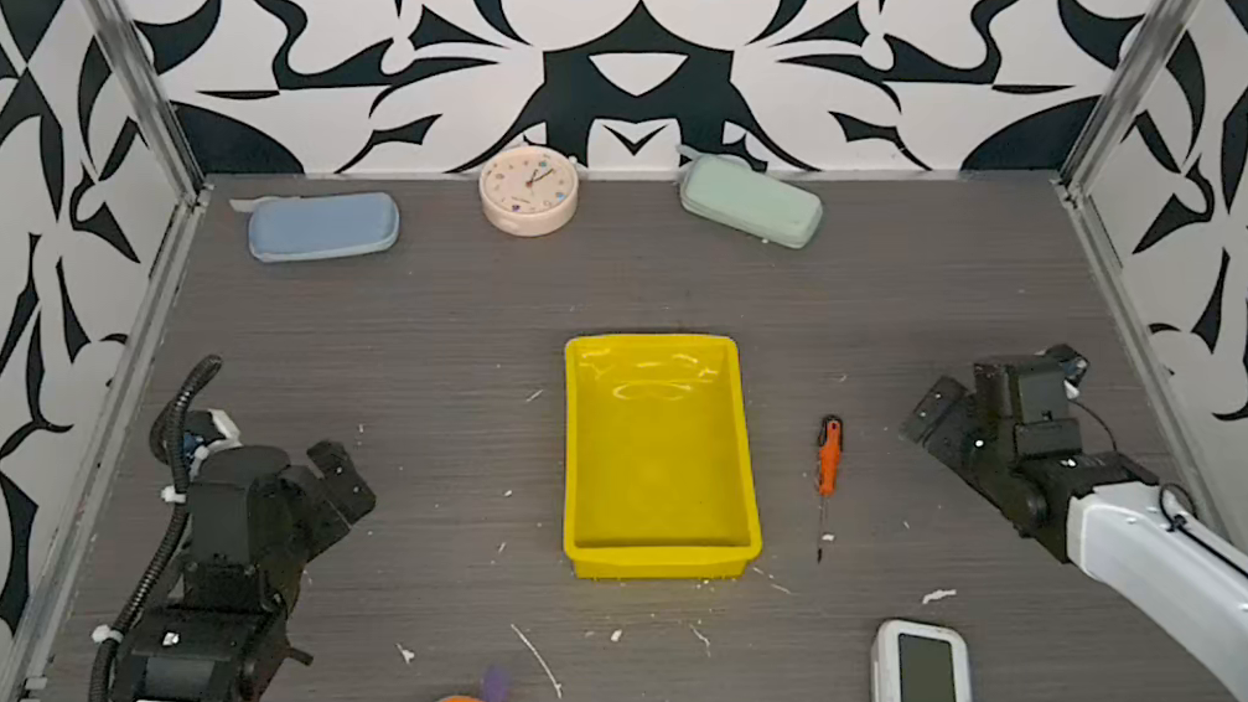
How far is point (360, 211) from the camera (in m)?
1.159
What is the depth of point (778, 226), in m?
1.155
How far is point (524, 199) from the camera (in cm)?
117.8
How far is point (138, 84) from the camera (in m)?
1.126
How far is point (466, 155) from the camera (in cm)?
125.9
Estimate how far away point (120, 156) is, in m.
1.136
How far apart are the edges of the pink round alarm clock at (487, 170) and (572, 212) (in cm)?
12.9
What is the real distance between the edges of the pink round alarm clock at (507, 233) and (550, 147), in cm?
13.5
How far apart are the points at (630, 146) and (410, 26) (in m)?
0.324
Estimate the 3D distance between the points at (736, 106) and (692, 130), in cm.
6.8
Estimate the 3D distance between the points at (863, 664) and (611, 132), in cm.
69.6
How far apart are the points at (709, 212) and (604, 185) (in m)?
0.150
